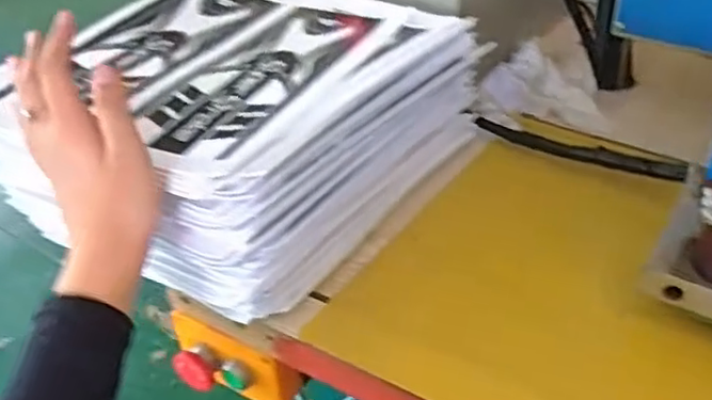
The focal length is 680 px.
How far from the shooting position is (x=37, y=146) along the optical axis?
446 millimetres

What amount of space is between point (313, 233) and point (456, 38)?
227 mm

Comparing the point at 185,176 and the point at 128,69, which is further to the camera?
the point at 128,69

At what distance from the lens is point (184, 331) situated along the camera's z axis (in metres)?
0.61

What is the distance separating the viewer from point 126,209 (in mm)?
406

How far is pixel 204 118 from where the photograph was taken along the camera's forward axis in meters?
0.49

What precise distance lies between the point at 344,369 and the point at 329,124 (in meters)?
0.18

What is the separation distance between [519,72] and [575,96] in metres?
0.07

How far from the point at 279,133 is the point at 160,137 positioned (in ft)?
0.27

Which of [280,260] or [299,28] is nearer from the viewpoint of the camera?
[280,260]

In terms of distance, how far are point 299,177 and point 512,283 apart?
236 millimetres

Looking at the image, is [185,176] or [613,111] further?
[613,111]

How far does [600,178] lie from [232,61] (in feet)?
1.12

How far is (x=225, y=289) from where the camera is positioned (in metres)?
0.48

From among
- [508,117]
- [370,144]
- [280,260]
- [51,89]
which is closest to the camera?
[51,89]

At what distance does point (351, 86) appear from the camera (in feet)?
1.70

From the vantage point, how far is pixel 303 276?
1.679ft

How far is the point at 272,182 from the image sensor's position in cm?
44.6

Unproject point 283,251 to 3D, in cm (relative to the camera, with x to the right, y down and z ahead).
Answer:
(-5.0, 3.6, 48.0)

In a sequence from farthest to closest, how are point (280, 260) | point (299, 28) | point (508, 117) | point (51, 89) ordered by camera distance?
point (508, 117) → point (299, 28) → point (280, 260) → point (51, 89)

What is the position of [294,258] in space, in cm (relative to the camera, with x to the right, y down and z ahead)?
(-4.4, 4.3, 49.4)

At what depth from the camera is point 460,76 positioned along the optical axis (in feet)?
2.03

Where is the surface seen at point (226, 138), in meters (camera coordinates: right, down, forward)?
(-0.087, -0.042, 0.479)
